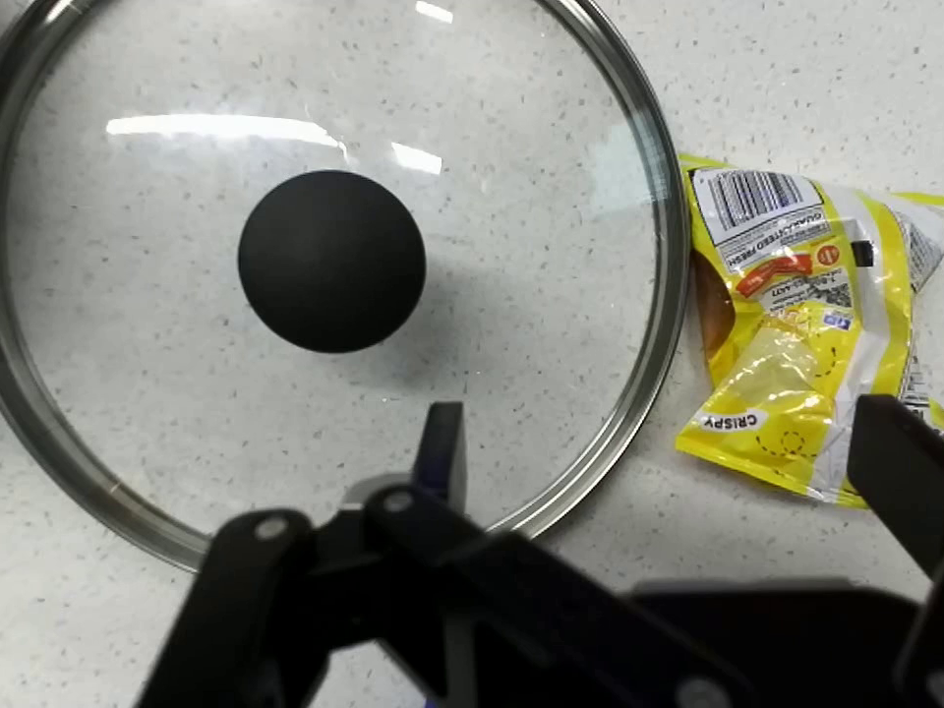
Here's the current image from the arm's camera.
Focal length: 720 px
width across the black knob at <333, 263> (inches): 2
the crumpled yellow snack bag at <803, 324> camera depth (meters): 0.28
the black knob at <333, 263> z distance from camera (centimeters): 23
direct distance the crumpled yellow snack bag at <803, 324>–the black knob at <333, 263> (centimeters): 18
